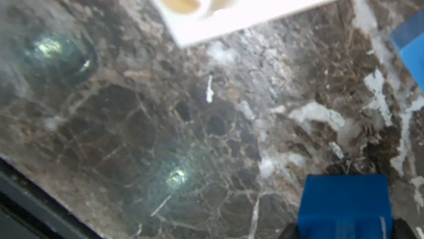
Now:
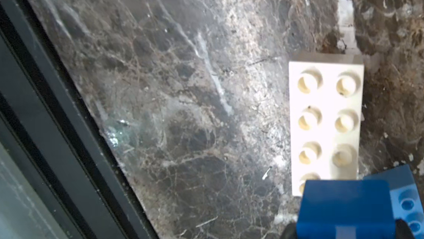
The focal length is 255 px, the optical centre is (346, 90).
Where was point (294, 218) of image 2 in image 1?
[291, 159]
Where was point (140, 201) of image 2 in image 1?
[55, 198]
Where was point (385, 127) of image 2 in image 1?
out of view
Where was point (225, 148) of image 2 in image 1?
[120, 62]
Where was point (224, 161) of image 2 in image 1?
[132, 88]
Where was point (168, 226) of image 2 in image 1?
[114, 225]
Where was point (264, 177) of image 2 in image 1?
[210, 97]
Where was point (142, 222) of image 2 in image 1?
[74, 228]
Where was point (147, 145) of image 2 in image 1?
[6, 100]
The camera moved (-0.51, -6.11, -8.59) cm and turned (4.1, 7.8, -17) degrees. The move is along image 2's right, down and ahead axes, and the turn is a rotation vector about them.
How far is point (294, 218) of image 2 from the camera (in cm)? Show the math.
In image 1: (291, 159)
Lens distortion: small, but non-square pixels can throw off triangulation
Estimated depth: about 17.9 cm
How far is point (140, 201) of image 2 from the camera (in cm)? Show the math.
In image 1: (55, 198)
Lens distortion: small, but non-square pixels can throw off triangulation
Estimated depth: about 17.6 cm
